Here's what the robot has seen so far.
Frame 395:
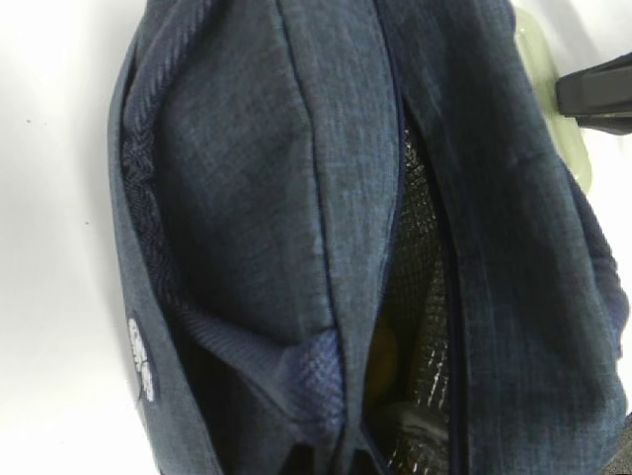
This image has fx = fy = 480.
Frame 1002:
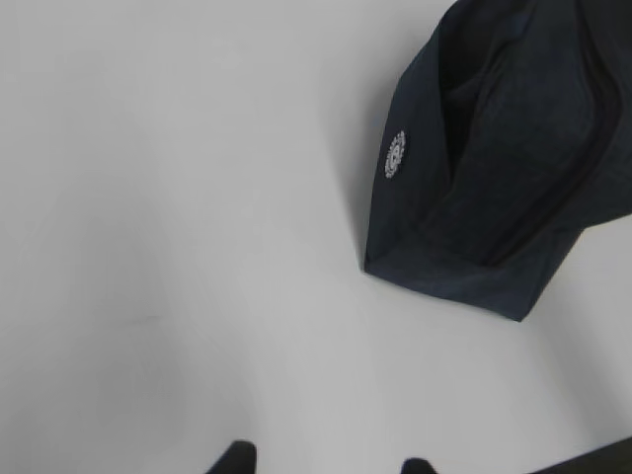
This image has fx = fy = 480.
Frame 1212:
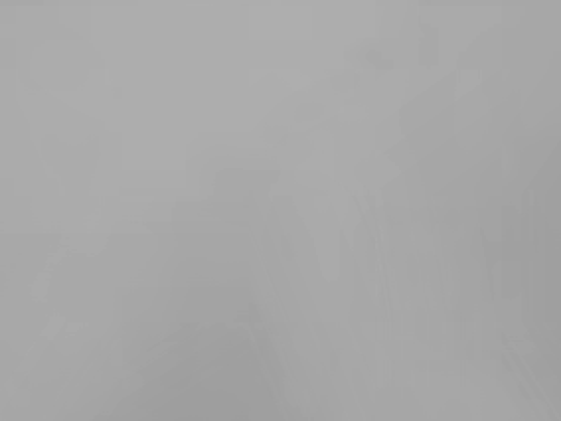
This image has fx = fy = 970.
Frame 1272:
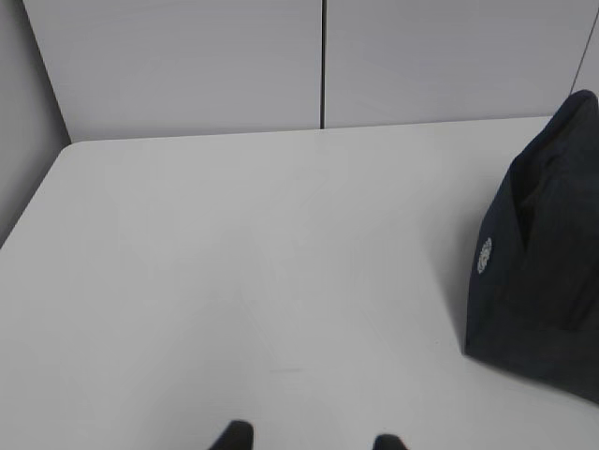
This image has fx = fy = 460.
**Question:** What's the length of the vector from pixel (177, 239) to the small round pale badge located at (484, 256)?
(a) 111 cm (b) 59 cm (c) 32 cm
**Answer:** (c)

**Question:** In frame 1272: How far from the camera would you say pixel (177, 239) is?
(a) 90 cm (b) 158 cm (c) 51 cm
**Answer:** (c)

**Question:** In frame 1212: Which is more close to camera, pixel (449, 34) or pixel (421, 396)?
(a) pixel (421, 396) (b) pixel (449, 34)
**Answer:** (a)

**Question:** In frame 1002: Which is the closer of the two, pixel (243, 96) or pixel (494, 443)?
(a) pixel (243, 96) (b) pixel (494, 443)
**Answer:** (b)

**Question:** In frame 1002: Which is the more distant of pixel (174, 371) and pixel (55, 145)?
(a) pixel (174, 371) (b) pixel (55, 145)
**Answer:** (b)

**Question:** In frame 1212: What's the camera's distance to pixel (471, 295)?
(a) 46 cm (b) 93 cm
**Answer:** (a)

